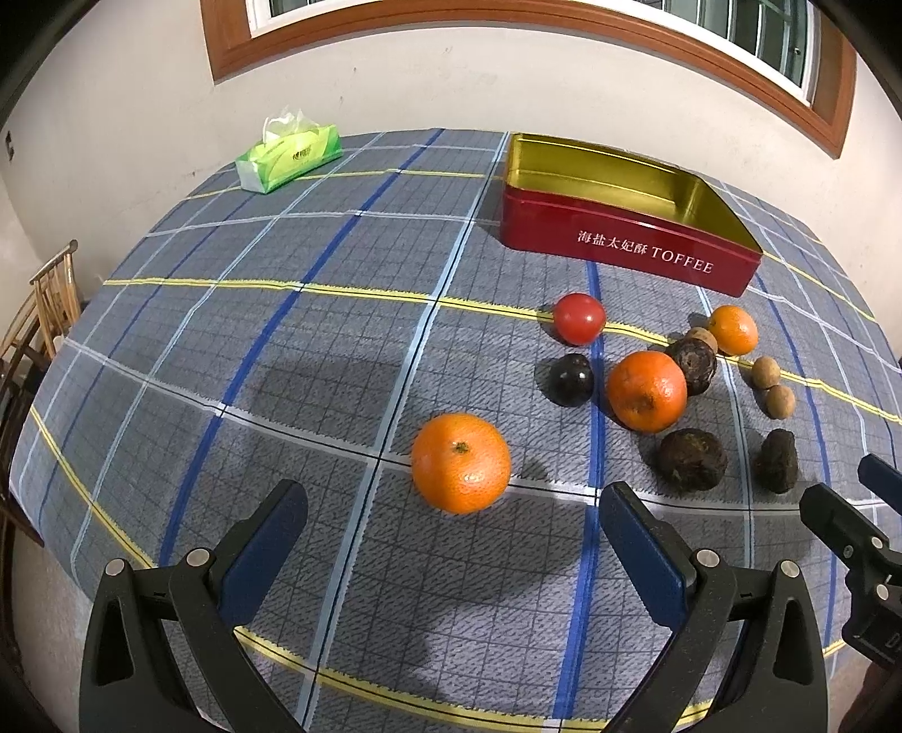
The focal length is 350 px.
The orange at pixel (458,456) has a width of 0.039m.
Measured from the camera, the dark fruit at pixel (690,456) is 0.130m away.
In camera coordinates, the orange at pixel (458,456) has a depth of 0.129m.
